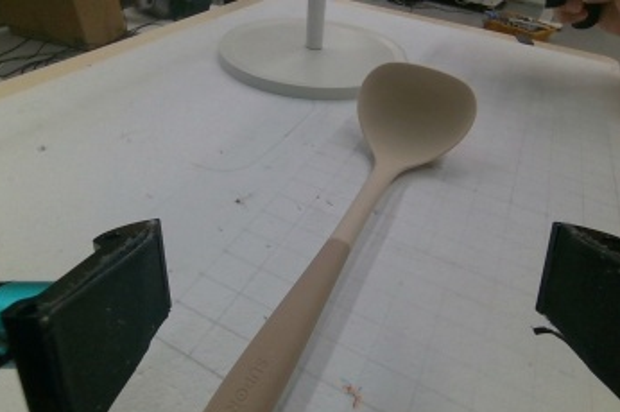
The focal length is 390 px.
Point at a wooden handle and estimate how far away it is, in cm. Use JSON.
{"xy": [246, 398], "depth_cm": 15.2}
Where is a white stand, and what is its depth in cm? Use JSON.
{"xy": [278, 58], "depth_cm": 41.1}
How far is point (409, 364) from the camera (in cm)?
17.9
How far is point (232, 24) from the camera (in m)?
0.511
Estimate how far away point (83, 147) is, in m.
0.285
